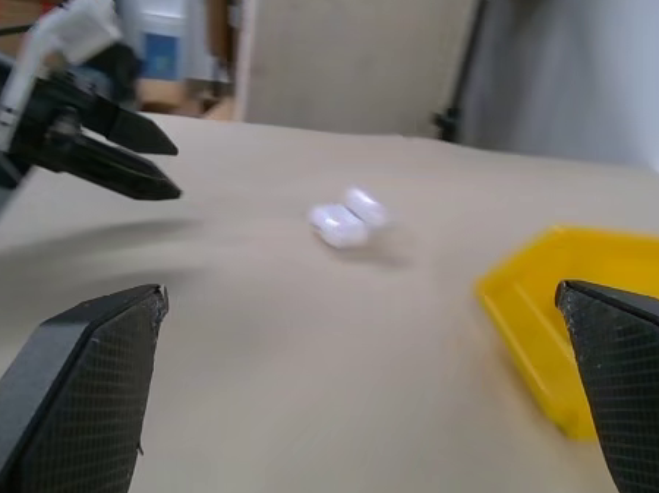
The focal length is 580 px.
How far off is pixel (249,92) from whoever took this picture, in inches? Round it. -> About 39in
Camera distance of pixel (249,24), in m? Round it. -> About 0.94m
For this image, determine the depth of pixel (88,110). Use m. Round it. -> About 0.38m
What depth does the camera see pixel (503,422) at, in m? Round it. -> About 0.29m
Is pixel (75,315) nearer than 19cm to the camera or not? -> Yep
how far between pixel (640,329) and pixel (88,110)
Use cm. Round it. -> About 37cm
